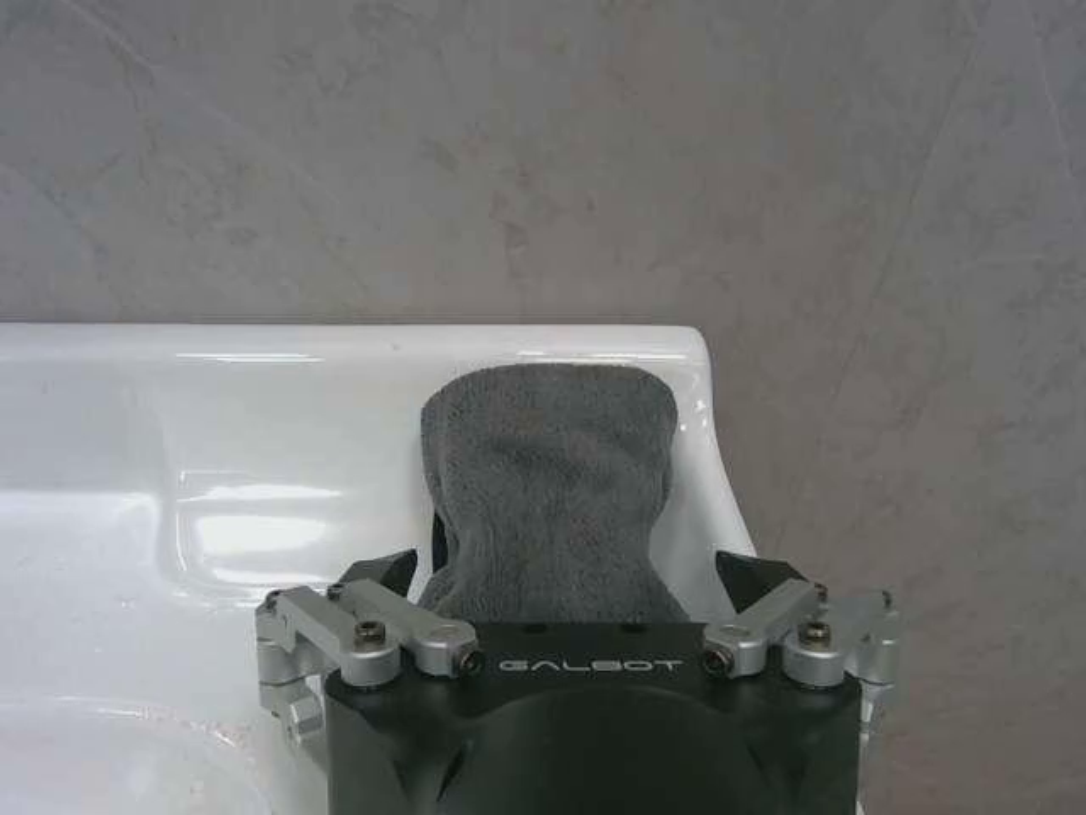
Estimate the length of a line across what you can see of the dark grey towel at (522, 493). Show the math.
True size ≈ 7.8 cm
Opposite edges: (430, 494), (670, 492)
Size in the image = √((670 − 430)² + (494 − 492)²) = 240 px
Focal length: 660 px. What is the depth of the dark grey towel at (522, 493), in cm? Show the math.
Depth = focal length × true size ÷ size in the image = 660 × 7.8 ÷ 240 = 21.4 cm
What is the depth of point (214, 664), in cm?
21.6
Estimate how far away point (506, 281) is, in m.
0.260
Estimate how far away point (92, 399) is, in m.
0.247
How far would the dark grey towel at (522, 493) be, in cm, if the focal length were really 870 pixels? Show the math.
Depth = focal length × true size ÷ size in the image = 870 × 7.8 ÷ 240 = 28.3 cm
